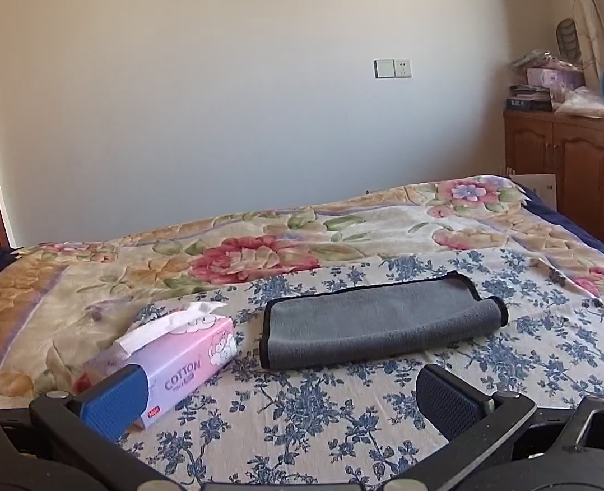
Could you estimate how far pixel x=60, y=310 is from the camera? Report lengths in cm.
66.4
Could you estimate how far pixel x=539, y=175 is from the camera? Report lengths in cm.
158.1
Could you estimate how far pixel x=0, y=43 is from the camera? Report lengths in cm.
139.9
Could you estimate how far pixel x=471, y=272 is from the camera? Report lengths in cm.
64.4
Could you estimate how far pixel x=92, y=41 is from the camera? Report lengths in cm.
149.5
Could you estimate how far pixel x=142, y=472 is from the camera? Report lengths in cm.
6.2
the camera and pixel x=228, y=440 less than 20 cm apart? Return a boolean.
false
